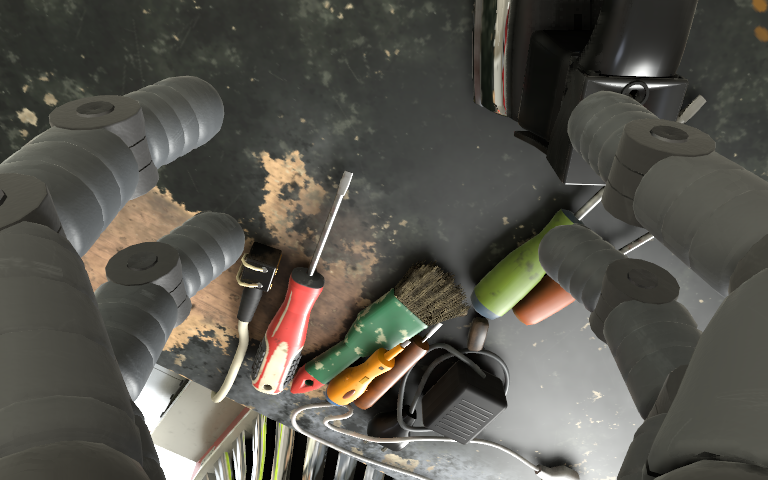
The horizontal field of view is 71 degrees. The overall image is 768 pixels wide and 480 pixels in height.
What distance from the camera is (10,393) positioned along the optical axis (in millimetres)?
48

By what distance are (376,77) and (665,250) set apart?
0.24 meters

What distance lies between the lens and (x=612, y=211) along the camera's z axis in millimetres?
106

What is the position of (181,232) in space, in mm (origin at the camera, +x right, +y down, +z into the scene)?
(-51, -2, 134)

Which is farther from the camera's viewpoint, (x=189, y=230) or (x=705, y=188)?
(x=189, y=230)

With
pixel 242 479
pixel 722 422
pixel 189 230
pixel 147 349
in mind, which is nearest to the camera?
pixel 722 422

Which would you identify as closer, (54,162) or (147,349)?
(54,162)

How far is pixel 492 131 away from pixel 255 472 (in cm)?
56.8

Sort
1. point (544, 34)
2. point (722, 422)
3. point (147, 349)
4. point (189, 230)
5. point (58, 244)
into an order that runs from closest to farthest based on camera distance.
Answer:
point (722, 422) < point (58, 244) < point (147, 349) < point (189, 230) < point (544, 34)

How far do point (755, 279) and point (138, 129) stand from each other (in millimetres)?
104

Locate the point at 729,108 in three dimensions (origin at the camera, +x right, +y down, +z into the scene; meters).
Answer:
(0.210, -0.080, 0.325)

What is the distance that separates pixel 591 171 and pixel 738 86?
161 millimetres

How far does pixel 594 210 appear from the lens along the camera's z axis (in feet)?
1.19

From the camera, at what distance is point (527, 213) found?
36.4cm

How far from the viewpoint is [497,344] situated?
0.42 meters

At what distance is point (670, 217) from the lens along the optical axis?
90 millimetres

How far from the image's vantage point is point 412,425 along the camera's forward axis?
45.1 cm

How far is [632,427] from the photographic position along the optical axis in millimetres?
471

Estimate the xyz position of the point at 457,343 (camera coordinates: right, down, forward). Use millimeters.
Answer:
(58, 82, 425)

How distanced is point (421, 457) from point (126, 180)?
0.46 m

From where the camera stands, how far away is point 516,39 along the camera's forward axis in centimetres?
26.8

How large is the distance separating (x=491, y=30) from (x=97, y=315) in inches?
10.41

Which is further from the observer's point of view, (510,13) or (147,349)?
(510,13)
